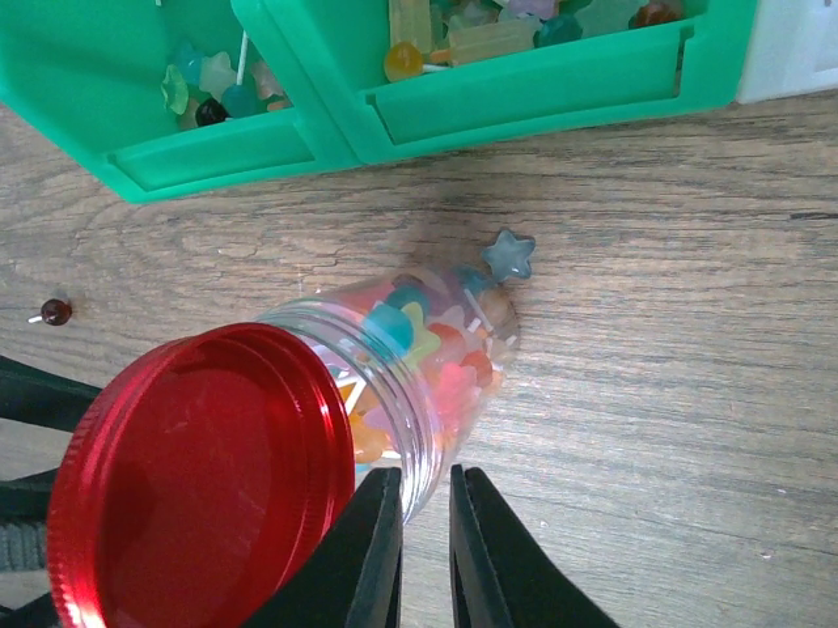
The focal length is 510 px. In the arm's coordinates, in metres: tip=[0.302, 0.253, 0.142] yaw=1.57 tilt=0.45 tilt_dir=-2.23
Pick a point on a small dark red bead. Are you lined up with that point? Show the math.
Small dark red bead: pixel (56, 313)
Spot straight below the gripper: (533, 348)
Offset right in the picture ~ -0.274 m
Offset up in the picture ~ 0.001 m
Picture right, in the arm's axes = (cos(yaw), sin(yaw)) = (cos(1.57), sin(1.57)) = (0.001, 1.000)
Picture up, in the arm's axes = (-sin(yaw), cos(yaw)) = (-1.000, 0.001)
Move = offset right * picture right + offset up * picture up = -0.274 * (0.001, 1.000) + 0.001 * (-1.000, 0.001) = (-0.001, -0.274) m
New position = tip + move = (0.302, 0.253) + (-0.001, -0.274) = (0.301, -0.021) m
Distance to move = sqrt((-0.001)**2 + (-0.274)**2) = 0.274 m
Lined up (within 0.02 m)? 0.274 >= 0.02, so no
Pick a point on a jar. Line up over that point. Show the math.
Jar: pixel (417, 343)
Spot straight below the gripper: (533, 348)
Offset right in the picture ~ -0.017 m
Offset up in the picture ~ 0.019 m
Picture right, in the arm's axes = (cos(yaw), sin(yaw)) = (cos(1.57), sin(1.57)) = (0.001, 1.000)
Picture up, in the arm's axes = (-sin(yaw), cos(yaw)) = (-1.000, 0.001)
Move = offset right * picture right + offset up * picture up = -0.017 * (0.001, 1.000) + 0.019 * (-1.000, 0.001) = (-0.019, -0.017) m
New position = tip + move = (0.302, 0.253) + (-0.019, -0.017) = (0.283, 0.236) m
Distance to move = sqrt((-0.019)**2 + (-0.017)**2) = 0.025 m
Lined up to begin with (within 0.02 m)? 0.025 >= 0.02, so no
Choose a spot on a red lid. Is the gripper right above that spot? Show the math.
Red lid: pixel (204, 478)
Spot straight below the gripper: (533, 348)
Offset right in the picture ~ -0.039 m
Offset up in the picture ~ 0.003 m
Picture right, in the arm's axes = (cos(yaw), sin(yaw)) = (cos(1.57), sin(1.57)) = (0.001, 1.000)
Picture up, in the arm's axes = (-sin(yaw), cos(yaw)) = (-1.000, 0.001)
Move = offset right * picture right + offset up * picture up = -0.039 * (0.001, 1.000) + 0.003 * (-1.000, 0.001) = (-0.003, -0.039) m
New position = tip + move = (0.302, 0.253) + (-0.003, -0.039) = (0.299, 0.214) m
Distance to move = sqrt((-0.003)**2 + (-0.039)**2) = 0.039 m
Lined up (within 0.02 m)? 0.039 >= 0.02, so no
